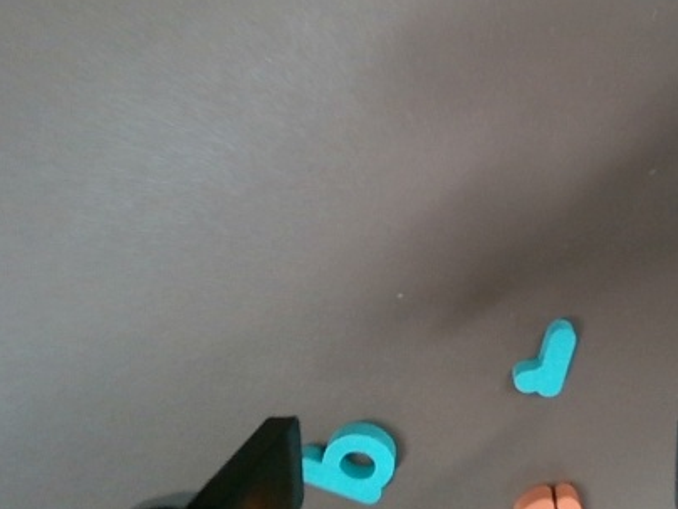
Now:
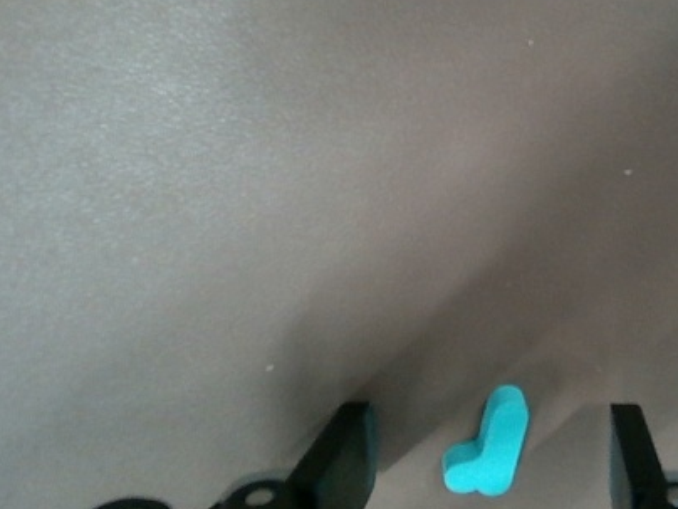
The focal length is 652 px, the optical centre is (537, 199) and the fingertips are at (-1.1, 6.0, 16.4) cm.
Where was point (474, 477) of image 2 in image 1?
[535, 383]
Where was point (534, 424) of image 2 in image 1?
[579, 346]
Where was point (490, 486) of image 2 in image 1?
[547, 389]
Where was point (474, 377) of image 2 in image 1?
[537, 311]
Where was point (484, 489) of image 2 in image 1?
[542, 391]
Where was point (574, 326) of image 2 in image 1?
[610, 279]
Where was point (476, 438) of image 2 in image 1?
[537, 355]
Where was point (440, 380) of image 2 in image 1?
[513, 311]
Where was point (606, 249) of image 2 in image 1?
[635, 225]
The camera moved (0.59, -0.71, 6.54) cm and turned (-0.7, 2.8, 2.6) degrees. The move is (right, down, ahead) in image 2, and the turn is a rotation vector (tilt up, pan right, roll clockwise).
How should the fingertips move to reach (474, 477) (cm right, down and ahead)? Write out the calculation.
Match in image 1: (535, 383)
Lens distortion: small
With the camera's turn undone = (535, 383) rotated by (0.7, -2.8, -2.6) degrees = (511, 375)
Disparity in y = 375 - 477 = -102 px
Pixels from centre = 375 - 199 = 176 px
Depth = (focal length * move down - pixels from centre * move ahead) / disparity = (652 * (-0.71) - 176 * 6.54) / (-102) = (-462.92 - 1151.04) / (-102) = -1613.96 / (-102) = 15.8 cm
Right of the camera = (x - centre x) * depth / focal length = (474 - 537) * 15.8 / 652 = -1.5 cm
Down from the camera = (y - centre y) * depth / focal length = (477 - 199) * 15.8 / 652 = 6.7 cm
Offset = (right, down, depth) - fingertips = (-1.5, 6.7, 15.8) - (-1.1, 6.0, 16.4) = (-0.4, 0.7, -0.6) cm
If I closed now, would that point be between the fingertips? yes
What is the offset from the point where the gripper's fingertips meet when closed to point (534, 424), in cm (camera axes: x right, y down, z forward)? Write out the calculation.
Match in image 1: (579, 346)
Lens distortion: small
With the camera's turn undone = (579, 346) rotated by (0.7, -2.8, -2.6) degrees = (553, 336)
Disparity in y = 336 - 424 = -88 px
Pixels from centre = 336 - 199 = 137 px
Depth = (focal length * move down - pixels from centre * move ahead) / disparity = (652 * (-0.71) - 137 * 6.54) / (-88) = (-462.92 - 895.98) / (-88) = -1358.9 / (-88) = 15.4 cm
Right of the camera = (x - centre x) * depth / focal length = (534 - 537) * 15.4 / 652 = -0.1 cm
Down from the camera = (y - centre y) * depth / focal length = (424 - 199) * 15.4 / 652 = 5.3 cm
Offset = (right, down, depth) - fingertips = (-0.1, 5.3, 15.4) - (-1.1, 6.0, 16.4) = (1.0, -0.7, -1.0) cm
If I closed now, would that point be between the fingertips? yes
